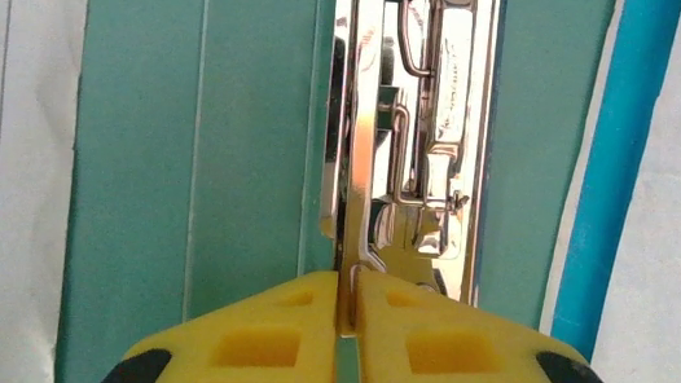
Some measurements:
Question: Checking alignment with the metal clip seen at (440, 64): does the arm go left or right?
1) right
2) left
Answer: 1) right

Question: sideways offset the blue strip seen at (638, 64) vs gripper
1) right by 0.06 m
2) left by 0.06 m
Answer: 1) right by 0.06 m

Question: How far in the gripper's pointing direction does the metal clip seen at (440, 64) lie beyond the fingertips, in meters? No need to be exact.
Answer: 0.02 m

Question: What vertical jog, in the gripper's frame, puts the fingertips in line with the blue strip seen at (638, 64)?
1) down by 0.03 m
2) up by 0.03 m
Answer: 2) up by 0.03 m

Question: Along the approach axis only, how far from the fingertips to the blue strip seen at (638, 64)?
1) 0.06 m
2) 0.10 m
3) 0.03 m
Answer: 3) 0.03 m

